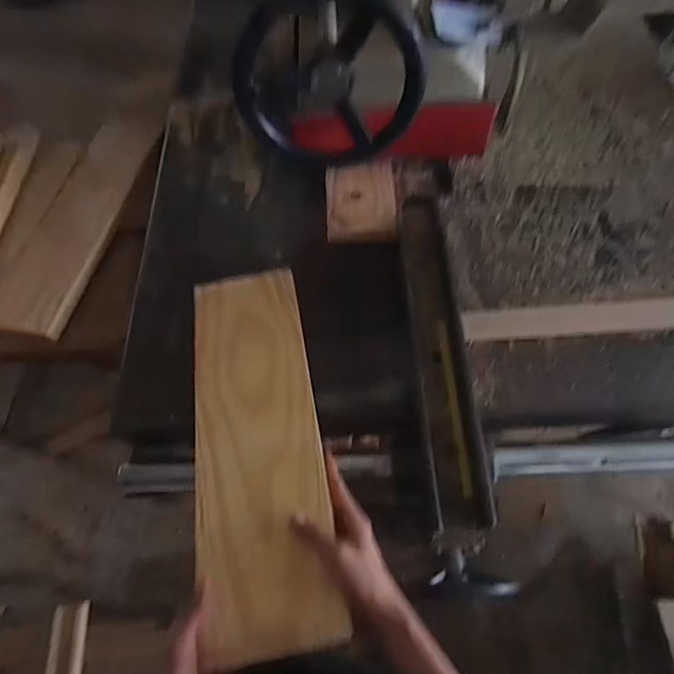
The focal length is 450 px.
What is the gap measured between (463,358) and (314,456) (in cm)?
24.8

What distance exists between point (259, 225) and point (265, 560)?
0.54 metres

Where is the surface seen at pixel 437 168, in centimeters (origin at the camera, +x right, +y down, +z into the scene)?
(17.6, -29.3, 81.2)

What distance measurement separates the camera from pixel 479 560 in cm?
126.9

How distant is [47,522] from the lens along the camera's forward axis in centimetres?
140.5

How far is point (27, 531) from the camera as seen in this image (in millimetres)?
1413

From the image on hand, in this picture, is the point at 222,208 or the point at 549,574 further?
the point at 549,574

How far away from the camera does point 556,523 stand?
4.299 feet

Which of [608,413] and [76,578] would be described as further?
[76,578]

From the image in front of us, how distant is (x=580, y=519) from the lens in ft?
4.24

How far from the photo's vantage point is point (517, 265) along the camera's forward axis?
72.1 cm

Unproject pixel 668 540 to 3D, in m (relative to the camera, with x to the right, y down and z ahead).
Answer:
(0.800, 0.495, 1.072)

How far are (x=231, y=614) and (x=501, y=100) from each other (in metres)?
0.80

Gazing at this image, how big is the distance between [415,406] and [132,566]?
3.792ft

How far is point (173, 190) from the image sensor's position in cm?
82.4

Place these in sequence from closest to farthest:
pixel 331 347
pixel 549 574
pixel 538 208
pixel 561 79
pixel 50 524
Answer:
pixel 331 347 < pixel 538 208 < pixel 561 79 < pixel 549 574 < pixel 50 524

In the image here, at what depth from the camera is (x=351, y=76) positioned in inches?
23.33

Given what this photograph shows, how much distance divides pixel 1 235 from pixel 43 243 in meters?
0.07

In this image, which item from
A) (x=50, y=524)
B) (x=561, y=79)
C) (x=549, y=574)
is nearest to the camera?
(x=561, y=79)

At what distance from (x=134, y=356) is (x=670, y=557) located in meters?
1.27

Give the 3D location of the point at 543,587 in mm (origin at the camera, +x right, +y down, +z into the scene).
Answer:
(586, 712, 1253)

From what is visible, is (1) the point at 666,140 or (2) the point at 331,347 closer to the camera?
(2) the point at 331,347

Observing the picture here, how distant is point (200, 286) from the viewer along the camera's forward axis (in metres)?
0.71
